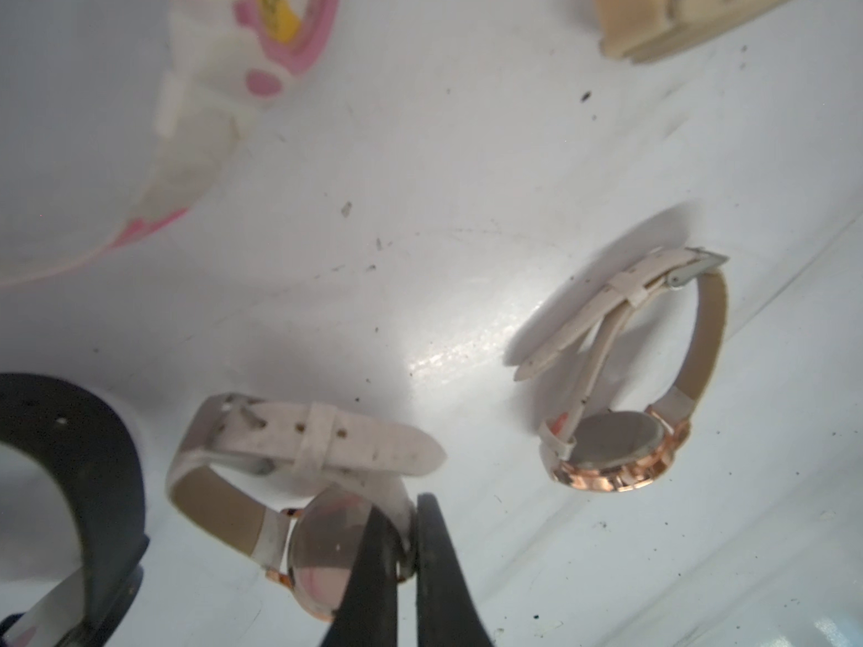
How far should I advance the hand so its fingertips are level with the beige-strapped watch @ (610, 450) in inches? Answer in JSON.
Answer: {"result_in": 0.4}
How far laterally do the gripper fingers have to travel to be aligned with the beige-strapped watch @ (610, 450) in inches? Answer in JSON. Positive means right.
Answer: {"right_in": 2.0}
